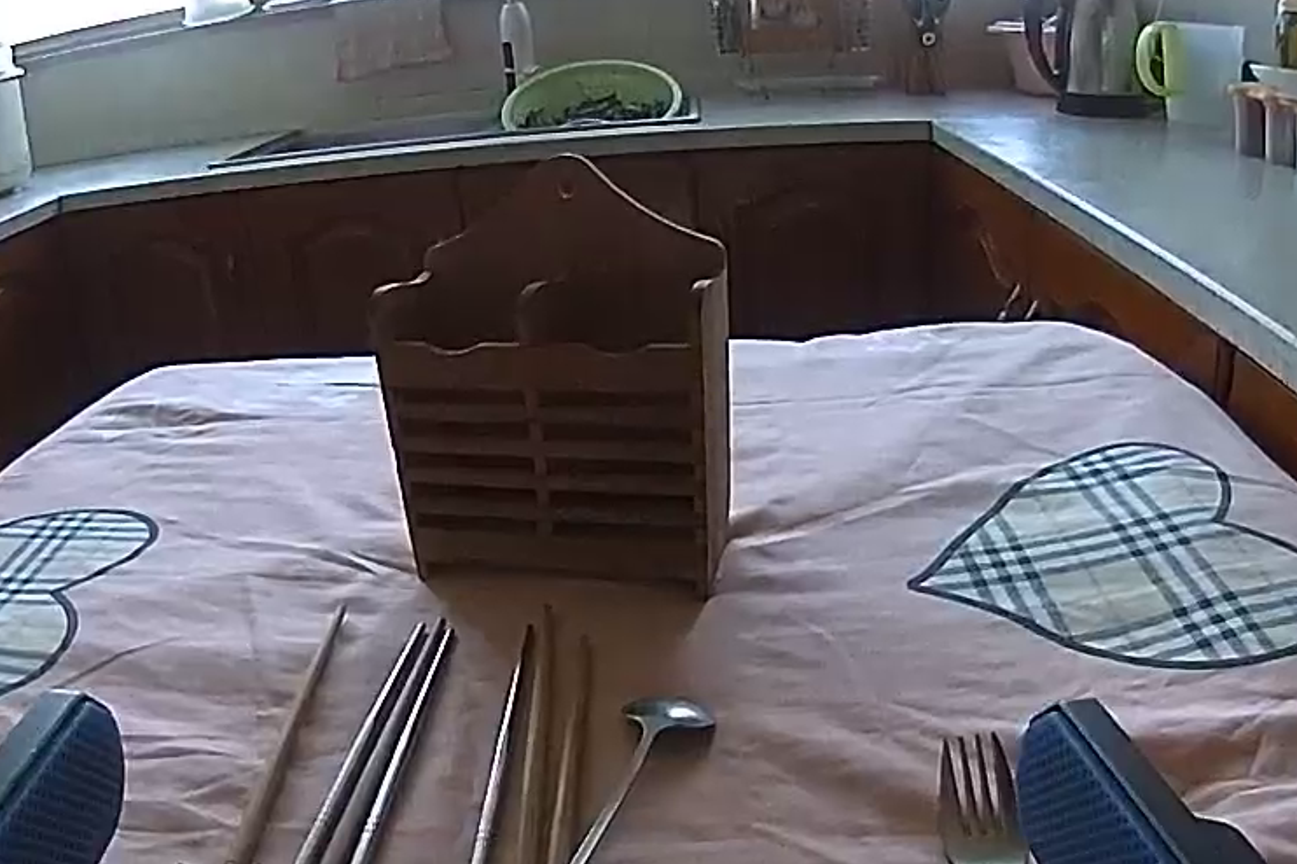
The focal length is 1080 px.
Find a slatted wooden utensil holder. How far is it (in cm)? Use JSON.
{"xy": [554, 352], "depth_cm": 42.4}
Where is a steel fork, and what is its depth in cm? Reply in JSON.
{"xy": [981, 842], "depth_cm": 28.7}
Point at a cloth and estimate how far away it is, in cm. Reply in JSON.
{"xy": [923, 565], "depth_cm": 44.3}
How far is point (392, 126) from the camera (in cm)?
185.2
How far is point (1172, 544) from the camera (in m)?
0.414
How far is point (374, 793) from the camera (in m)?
0.340
